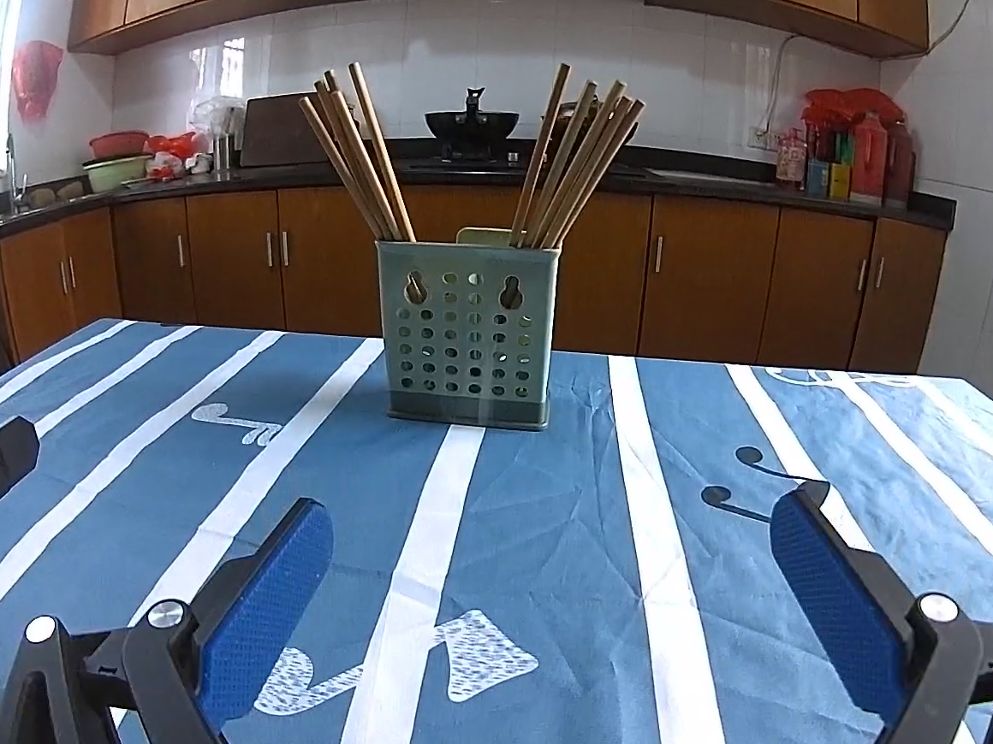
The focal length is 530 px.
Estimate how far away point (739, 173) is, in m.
2.016
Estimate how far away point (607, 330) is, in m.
1.647
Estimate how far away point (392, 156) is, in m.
1.928
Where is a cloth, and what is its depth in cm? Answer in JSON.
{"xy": [551, 674], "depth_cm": 20.8}
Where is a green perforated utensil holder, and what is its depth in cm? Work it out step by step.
Location: (470, 307)
Opposite edges: (381, 321), (551, 331)
Span in the image = sqrt((551 - 381)^2 + (331 - 321)^2) = 170 px
Real span: about 13.0 cm
Distance = focal length * real span / span in the image = 530 * 13.0 / 170 = 40.5 cm
